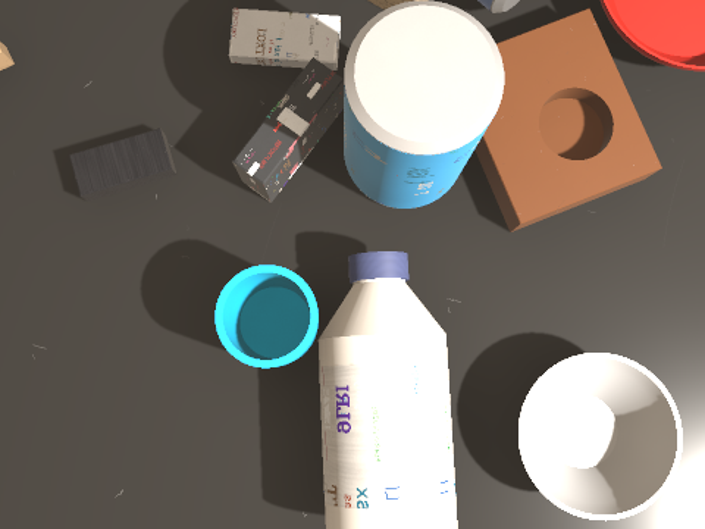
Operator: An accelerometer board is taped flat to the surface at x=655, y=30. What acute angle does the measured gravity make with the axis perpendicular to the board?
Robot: 0 deg.
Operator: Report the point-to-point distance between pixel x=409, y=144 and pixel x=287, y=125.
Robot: 9.7 cm.
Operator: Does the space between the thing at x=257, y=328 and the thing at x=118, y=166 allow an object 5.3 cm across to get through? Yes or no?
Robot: Yes.
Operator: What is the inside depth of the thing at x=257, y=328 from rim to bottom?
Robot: 5.2 cm.
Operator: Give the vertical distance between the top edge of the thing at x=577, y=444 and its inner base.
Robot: 3.3 cm.
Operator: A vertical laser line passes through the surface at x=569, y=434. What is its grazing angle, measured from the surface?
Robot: 90 deg.
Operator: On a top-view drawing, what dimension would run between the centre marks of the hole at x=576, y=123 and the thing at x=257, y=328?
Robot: 18.8 cm.
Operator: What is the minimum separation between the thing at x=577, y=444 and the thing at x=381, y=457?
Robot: 3.2 cm.
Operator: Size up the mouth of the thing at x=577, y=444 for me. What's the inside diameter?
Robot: 7.5 cm.
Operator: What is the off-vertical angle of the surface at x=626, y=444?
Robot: 32 deg.
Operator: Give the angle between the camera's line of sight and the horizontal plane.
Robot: 83 deg.
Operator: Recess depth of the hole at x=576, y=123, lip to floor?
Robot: 1.7 cm.
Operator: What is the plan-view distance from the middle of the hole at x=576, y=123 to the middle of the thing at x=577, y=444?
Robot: 15.9 cm.
